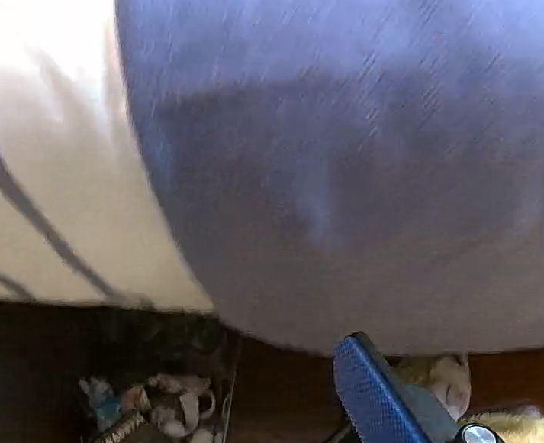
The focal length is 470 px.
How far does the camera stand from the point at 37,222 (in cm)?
13.6

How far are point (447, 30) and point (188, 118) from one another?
2.45 inches

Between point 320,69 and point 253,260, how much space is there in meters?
0.067

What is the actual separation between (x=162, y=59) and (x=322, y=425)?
45.7 cm

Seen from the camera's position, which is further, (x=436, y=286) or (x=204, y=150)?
(x=436, y=286)

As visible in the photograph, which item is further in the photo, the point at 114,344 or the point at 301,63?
the point at 114,344

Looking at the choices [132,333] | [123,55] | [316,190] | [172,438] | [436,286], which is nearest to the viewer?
[123,55]

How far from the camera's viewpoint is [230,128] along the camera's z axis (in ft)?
0.340

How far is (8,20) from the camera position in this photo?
0.089 m

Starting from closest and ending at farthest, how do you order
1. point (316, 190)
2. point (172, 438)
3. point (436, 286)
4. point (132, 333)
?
point (316, 190)
point (436, 286)
point (172, 438)
point (132, 333)

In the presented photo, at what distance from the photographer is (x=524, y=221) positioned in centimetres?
12.2

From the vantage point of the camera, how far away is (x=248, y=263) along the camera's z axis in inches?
5.81

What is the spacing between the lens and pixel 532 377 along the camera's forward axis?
0.449 meters

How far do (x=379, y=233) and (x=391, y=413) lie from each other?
0.053 meters

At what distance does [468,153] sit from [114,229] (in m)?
0.102

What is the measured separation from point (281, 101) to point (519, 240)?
3.33 inches

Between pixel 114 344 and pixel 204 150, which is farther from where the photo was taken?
pixel 114 344

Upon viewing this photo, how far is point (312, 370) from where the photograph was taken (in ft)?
1.602

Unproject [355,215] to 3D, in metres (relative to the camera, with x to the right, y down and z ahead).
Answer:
(0.022, -0.002, 0.123)

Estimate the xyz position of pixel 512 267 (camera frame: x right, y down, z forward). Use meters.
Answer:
(0.080, 0.015, 0.140)

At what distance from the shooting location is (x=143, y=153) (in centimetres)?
10.8

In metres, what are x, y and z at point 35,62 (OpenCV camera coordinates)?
(-0.052, -0.037, 0.093)

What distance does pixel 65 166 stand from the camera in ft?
0.366
